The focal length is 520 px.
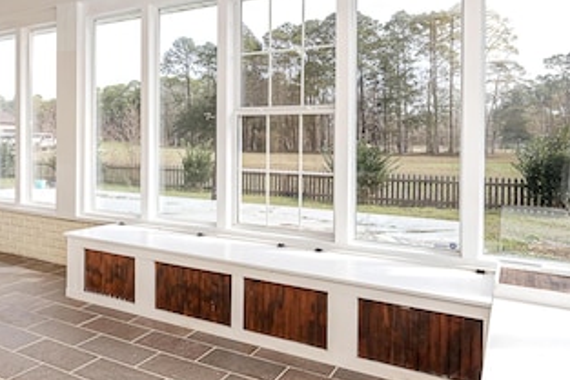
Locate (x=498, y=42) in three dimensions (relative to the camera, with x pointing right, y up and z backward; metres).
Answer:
(1.25, 0.90, -3.40)

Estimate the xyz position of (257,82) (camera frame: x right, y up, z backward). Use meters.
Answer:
(-0.24, 0.86, -4.15)

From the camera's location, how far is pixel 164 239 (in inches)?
159

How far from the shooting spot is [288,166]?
406 centimetres

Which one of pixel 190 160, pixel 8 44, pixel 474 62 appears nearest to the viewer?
pixel 474 62

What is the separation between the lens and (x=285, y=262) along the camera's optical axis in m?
3.38

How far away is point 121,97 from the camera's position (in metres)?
4.79

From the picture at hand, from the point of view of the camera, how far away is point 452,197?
358cm

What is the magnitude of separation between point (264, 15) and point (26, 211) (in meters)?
3.28

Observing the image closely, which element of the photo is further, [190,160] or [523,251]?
[190,160]

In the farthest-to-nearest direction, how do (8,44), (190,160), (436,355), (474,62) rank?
1. (8,44)
2. (190,160)
3. (474,62)
4. (436,355)

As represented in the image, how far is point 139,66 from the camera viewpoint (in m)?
4.65

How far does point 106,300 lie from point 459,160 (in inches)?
105

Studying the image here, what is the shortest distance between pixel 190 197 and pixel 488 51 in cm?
250

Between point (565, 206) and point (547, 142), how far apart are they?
0.38 metres

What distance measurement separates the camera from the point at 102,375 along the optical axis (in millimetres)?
2710

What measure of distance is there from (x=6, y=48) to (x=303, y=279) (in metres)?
4.55

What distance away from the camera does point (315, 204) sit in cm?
397

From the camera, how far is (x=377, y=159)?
12.4 feet

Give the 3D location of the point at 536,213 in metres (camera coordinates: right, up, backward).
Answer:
(1.45, -0.13, -3.38)

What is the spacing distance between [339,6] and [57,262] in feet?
11.9

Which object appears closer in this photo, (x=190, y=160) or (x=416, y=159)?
(x=416, y=159)

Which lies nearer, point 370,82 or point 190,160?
point 370,82
